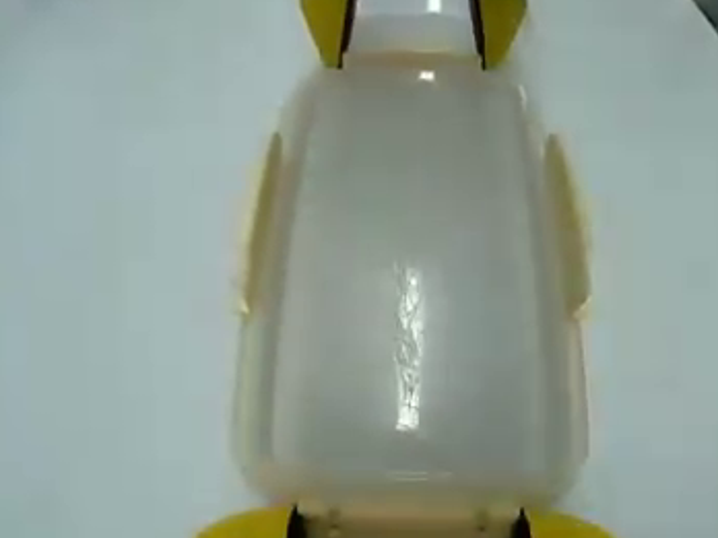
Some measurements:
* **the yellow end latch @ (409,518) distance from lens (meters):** 0.10
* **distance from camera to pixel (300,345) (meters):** 0.13
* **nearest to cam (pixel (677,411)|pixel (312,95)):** pixel (677,411)
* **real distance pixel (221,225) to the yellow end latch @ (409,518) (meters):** 0.13
